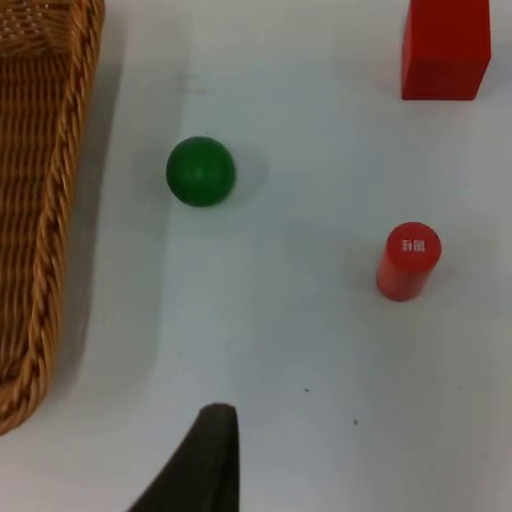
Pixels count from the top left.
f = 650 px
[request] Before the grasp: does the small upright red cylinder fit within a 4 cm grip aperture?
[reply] yep
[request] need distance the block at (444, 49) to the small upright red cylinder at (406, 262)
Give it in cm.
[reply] 14.4 cm
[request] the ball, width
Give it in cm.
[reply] 4.4 cm
